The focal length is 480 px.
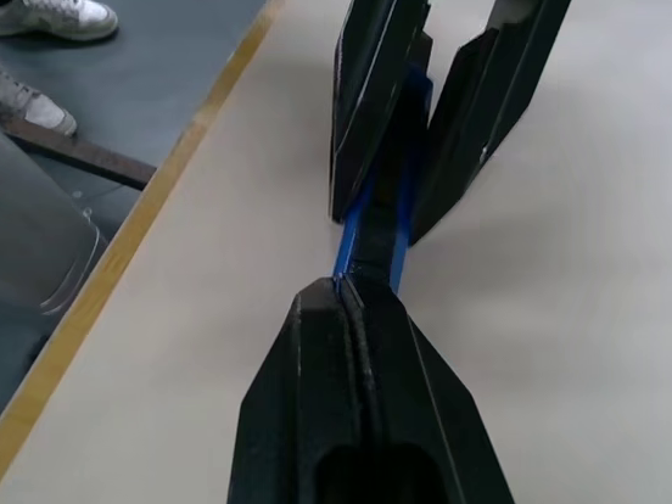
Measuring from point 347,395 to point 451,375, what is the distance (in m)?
0.016

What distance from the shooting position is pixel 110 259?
0.118 m

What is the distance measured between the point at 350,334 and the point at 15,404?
3.13 inches

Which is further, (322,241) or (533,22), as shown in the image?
(322,241)

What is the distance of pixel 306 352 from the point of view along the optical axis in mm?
67

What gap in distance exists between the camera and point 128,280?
123 mm

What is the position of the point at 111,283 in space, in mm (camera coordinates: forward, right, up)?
(117, -56, -8)

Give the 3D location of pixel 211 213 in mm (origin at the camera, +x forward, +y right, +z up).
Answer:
(133, -35, 11)

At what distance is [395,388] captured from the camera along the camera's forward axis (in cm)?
6.2

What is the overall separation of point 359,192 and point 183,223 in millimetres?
50

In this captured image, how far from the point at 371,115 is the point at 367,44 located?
0.55 inches

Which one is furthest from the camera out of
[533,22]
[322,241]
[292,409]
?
[322,241]

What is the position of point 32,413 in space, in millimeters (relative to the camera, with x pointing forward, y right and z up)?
(100, -65, -35)

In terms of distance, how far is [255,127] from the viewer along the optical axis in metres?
0.149

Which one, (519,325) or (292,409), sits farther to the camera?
(519,325)

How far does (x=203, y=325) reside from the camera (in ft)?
0.396

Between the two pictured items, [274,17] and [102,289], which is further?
[274,17]

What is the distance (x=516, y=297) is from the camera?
0.128 metres

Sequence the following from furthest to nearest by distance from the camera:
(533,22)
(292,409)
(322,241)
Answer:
(322,241) → (533,22) → (292,409)

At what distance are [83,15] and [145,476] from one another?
105.3cm

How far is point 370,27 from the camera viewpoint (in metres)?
0.098

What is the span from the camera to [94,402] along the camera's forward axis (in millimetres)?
110
